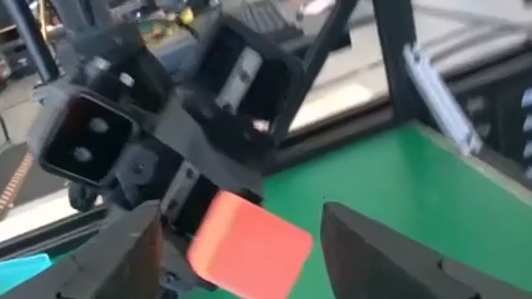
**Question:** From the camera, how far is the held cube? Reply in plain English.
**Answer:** In camera coordinates, the held cube has a depth of 13.7 cm.

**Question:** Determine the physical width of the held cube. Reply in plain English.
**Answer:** The real-world width of the held cube is close to 3.7 cm.

